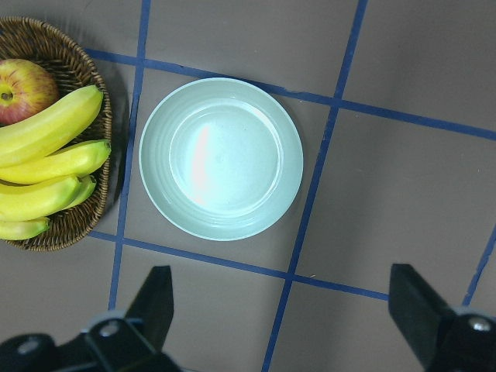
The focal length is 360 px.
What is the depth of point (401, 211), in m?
0.457
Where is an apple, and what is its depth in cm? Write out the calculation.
Pixel: (22, 90)
Edge pixels: (29, 60), (29, 117)
Size in pixels = 117 - 60 = 57 px
Real size ~ 6.2 cm
Distance = focal length * real size / size in pixels = 360 * 6.2 / 57 = 39.2 cm
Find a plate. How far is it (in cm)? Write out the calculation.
Pixel: (221, 158)
Edge pixels: (139, 159), (303, 159)
Size in pixels = 303 - 139 = 164 px
Real size ~ 19.7 cm
Distance = focal length * real size / size in pixels = 360 * 19.7 / 164 = 43.2 cm
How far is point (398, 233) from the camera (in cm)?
46.5
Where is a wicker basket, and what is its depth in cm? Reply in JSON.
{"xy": [66, 232], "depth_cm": 46.5}
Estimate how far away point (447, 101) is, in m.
0.420
